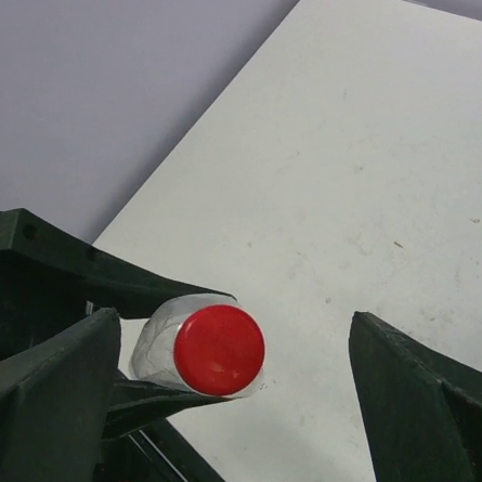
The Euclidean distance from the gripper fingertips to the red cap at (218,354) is 0.7in.
